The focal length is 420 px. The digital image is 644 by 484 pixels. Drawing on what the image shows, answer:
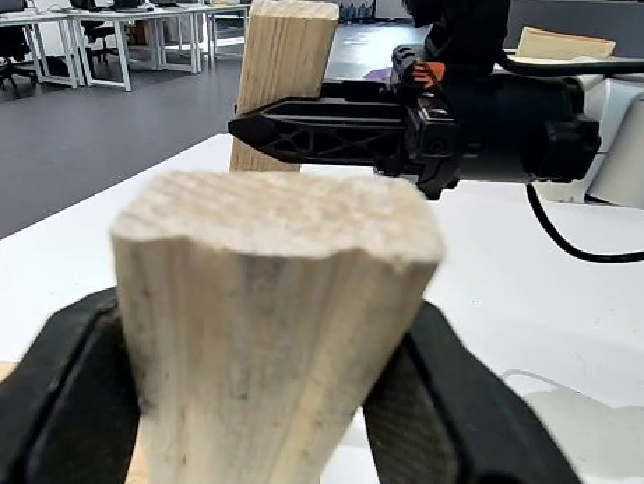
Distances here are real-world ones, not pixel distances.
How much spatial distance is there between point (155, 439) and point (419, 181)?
168 mm

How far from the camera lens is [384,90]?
0.204 m

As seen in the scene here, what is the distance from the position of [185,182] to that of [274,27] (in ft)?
0.453

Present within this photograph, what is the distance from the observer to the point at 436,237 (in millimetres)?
63

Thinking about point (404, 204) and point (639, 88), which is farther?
point (639, 88)

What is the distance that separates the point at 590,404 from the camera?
0.318m

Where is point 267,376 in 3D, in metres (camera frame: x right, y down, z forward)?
(-0.009, 0.022, 0.065)

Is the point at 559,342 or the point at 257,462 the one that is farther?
the point at 559,342

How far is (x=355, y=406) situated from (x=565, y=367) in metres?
0.339

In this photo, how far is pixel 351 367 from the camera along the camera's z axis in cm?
6.7

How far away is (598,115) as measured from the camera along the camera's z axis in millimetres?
201

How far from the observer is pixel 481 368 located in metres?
0.065

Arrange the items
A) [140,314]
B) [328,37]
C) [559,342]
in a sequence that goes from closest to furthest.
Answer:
[140,314] → [328,37] → [559,342]

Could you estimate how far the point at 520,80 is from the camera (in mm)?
207

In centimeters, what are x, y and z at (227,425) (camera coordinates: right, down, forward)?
(-1.7, 3.3, 7.2)

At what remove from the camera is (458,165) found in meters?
0.206

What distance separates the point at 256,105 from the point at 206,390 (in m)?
0.155

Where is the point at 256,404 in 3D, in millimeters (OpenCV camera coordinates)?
(-11, 28, 69)

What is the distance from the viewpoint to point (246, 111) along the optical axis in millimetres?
197

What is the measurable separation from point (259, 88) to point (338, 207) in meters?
0.144

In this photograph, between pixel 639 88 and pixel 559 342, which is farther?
pixel 559 342

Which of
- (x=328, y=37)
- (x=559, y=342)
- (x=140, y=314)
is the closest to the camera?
(x=140, y=314)

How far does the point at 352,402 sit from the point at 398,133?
147mm
